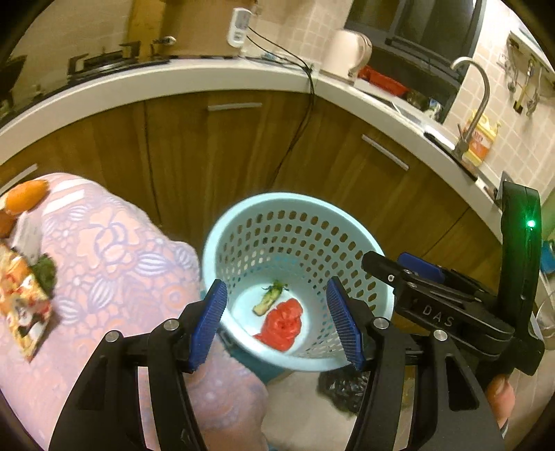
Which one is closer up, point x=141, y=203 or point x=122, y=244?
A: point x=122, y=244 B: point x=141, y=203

A: point x=122, y=244

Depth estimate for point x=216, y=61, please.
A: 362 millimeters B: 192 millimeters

A: 362 millimeters

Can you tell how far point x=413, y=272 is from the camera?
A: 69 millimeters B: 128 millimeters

B: 128 millimeters

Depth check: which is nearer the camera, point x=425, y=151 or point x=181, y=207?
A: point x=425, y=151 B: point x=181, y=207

A: point x=425, y=151

